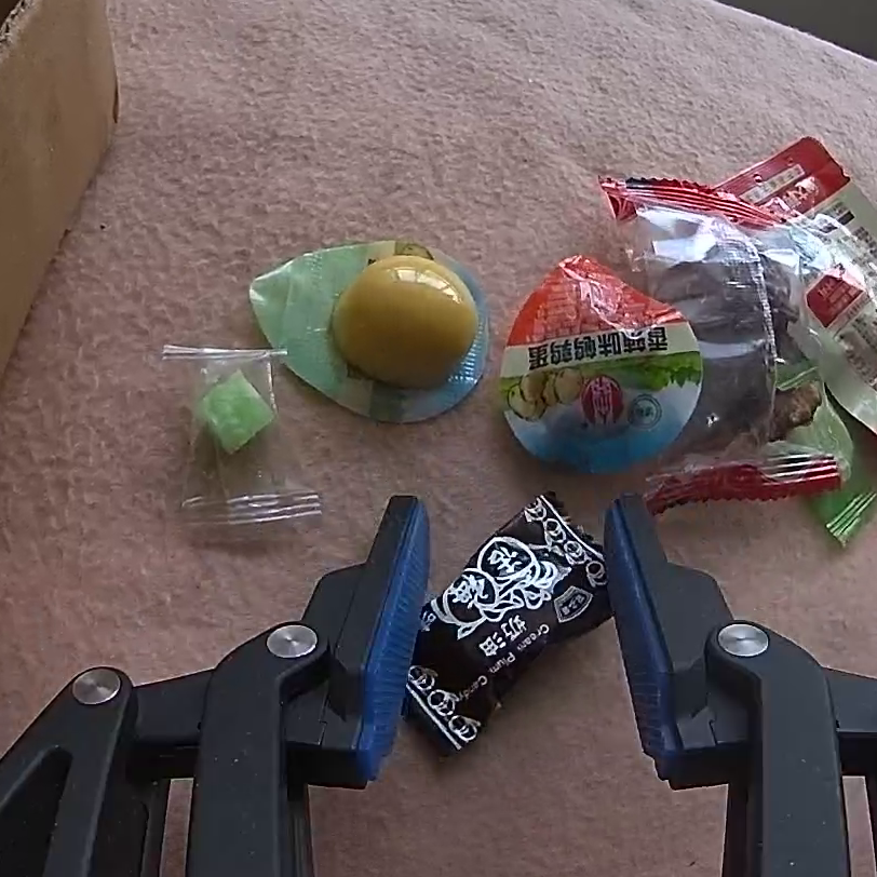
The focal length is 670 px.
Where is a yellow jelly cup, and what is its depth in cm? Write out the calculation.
Position in the image: (406, 324)
Endpoints: (362, 376), (451, 269)
Span in pixels = sqrt((451 - 362)**2 + (376 - 269)**2) = 139 px
Physical span ~ 2.8 cm
Distance from the camera = focal length * physical span / span in pixels = 670 * 2.8 / 139 = 13.5 cm
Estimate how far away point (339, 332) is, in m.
0.131
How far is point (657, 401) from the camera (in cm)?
13.2
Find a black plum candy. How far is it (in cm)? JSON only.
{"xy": [514, 626], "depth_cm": 11.0}
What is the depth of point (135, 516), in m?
0.107
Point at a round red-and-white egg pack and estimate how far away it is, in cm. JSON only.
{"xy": [601, 378], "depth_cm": 13.3}
